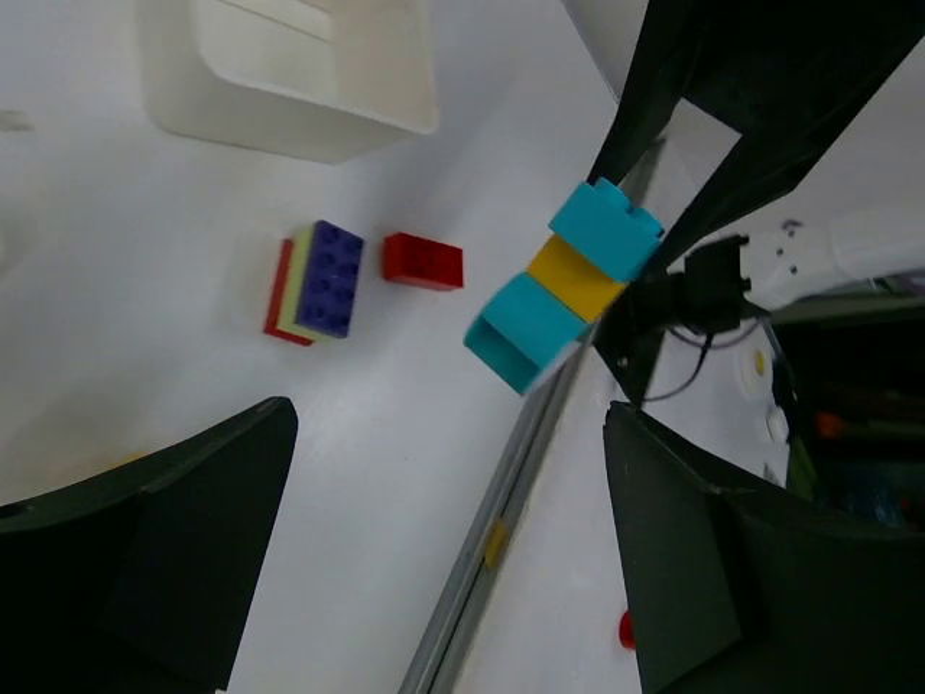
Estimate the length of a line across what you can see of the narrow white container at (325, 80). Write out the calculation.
Real span ≈ 16.1 cm
Edge pixels: (143, 81), (432, 81)
Span in the image = 432 − 143 = 289 px
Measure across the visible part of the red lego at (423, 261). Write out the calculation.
Real span ≈ 3.6 cm
Edge pixels: (419, 286), (428, 240)
Span in the image = √((428 − 419)² + (286 − 240)²) = 47 px
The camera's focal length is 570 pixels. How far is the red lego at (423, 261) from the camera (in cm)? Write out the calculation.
Distance = focal length × real span ÷ span in the image = 570 × 3.6 ÷ 47 = 43.7 cm
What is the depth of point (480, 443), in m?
0.469
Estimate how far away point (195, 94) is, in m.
0.274
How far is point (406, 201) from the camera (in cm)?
44.0
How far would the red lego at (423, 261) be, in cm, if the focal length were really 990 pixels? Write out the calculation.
Distance = focal length × real span ÷ span in the image = 990 × 3.6 ÷ 47 = 75.8 cm
